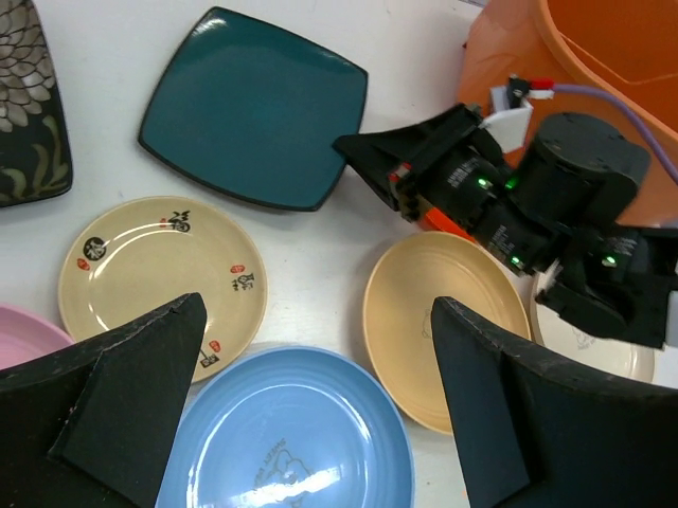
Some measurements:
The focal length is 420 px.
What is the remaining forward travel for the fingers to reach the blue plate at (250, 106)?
About 29.0 cm
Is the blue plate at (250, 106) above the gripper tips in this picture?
Yes
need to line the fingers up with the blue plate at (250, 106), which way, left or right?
Left
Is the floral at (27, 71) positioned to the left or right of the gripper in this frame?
Left
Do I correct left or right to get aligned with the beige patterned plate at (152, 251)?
Left
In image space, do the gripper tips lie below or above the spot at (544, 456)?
Above
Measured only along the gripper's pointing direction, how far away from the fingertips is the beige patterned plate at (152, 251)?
About 13.3 cm
